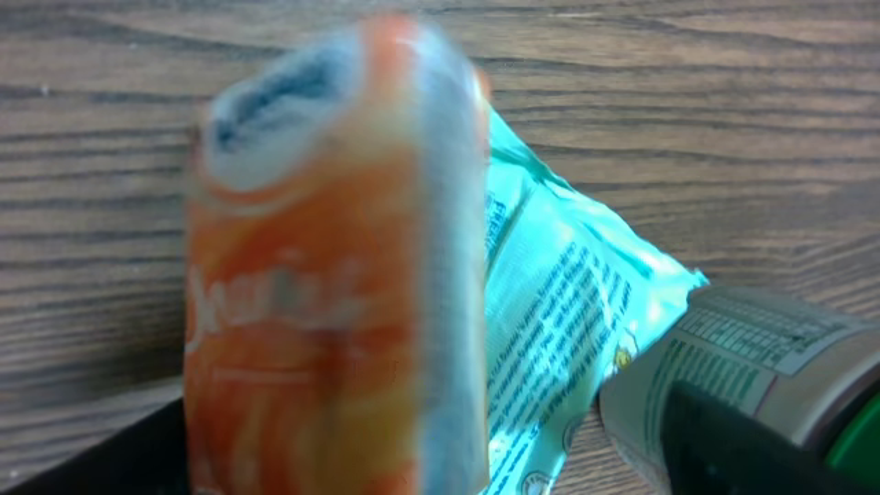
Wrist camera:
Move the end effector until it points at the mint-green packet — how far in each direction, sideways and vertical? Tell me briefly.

0.030 meters right and 0.026 meters up in the gripper frame.

